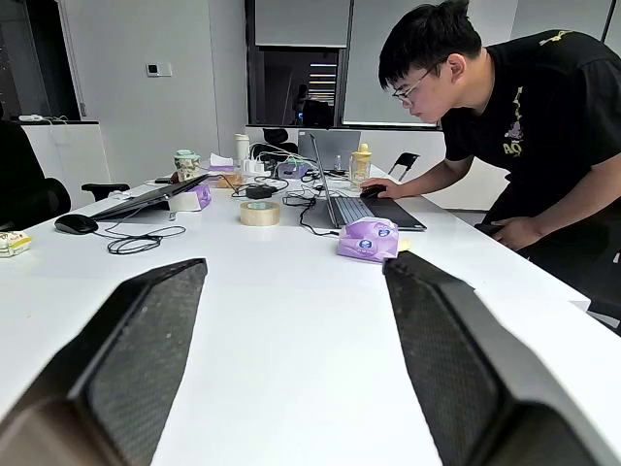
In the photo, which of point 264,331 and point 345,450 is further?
point 264,331

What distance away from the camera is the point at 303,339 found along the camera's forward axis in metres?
0.374

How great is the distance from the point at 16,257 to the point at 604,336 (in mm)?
974

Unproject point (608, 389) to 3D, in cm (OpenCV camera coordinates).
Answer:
(32.9, 15.0, 30.9)

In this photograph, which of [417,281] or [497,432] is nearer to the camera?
[497,432]

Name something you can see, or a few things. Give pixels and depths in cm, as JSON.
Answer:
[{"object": "laptop", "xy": [354, 199], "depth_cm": 99.9}, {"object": "tape roll", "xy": [259, 213], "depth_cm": 75.7}]

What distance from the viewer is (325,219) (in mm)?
828

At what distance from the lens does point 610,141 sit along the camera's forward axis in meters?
0.584

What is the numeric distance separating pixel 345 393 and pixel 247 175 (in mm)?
1123

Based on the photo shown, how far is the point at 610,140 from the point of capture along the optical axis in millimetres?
583

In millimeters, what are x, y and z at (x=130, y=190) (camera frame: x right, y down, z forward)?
(-616, -211, 1060)

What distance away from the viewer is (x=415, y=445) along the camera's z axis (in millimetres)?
254

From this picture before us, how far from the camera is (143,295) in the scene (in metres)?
0.068

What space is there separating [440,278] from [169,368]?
0.073 metres

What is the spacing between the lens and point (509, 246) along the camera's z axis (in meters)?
0.778

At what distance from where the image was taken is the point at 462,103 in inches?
29.81

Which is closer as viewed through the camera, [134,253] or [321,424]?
[321,424]

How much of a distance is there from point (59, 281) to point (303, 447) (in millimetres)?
483
